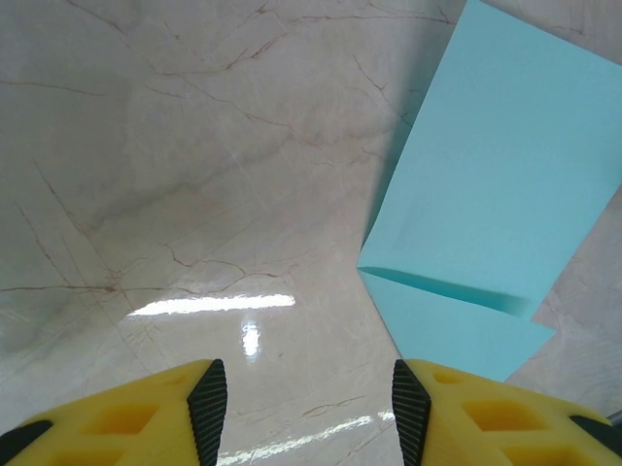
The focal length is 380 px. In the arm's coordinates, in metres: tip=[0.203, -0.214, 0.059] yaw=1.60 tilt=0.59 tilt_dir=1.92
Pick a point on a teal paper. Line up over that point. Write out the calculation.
Teal paper: at (508, 172)
Where the gripper would land: (236, 308)
Error right in the picture ≈ 0.110 m
Error up in the picture ≈ 0.041 m
Picture right, in the arm's axes = (cos(yaw), sin(yaw)) = (cos(1.60), sin(1.60)) = (-0.029, 1.000)
Picture up, in the arm's axes = (-sin(yaw), cos(yaw)) = (-1.000, -0.029)
Move = error right · picture right + error up · picture up = 0.110 · (-0.029, 1.000) + 0.041 · (-1.000, -0.029) = (-0.044, 0.109) m
Target = tip + move = (0.203, -0.214) + (-0.044, 0.109) = (0.159, -0.105) m
Length of the move = √((-0.044)² + 0.109²) = 0.118 m
Lined up before moving (within 0.02 m)? 0.118 ≥ 0.02, so no
